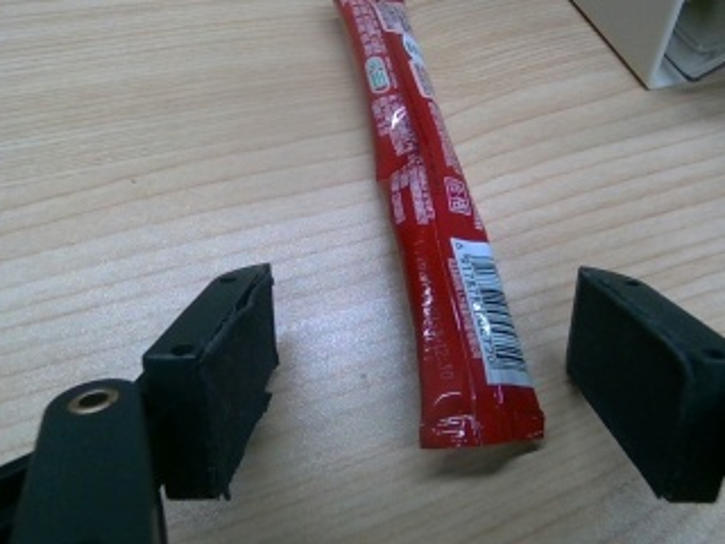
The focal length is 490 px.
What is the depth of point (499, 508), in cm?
9.5
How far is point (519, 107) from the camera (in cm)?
15.0
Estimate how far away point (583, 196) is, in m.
0.134
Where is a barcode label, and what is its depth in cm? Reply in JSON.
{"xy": [501, 350], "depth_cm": 9.7}
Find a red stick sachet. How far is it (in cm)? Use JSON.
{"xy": [481, 404], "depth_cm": 9.2}
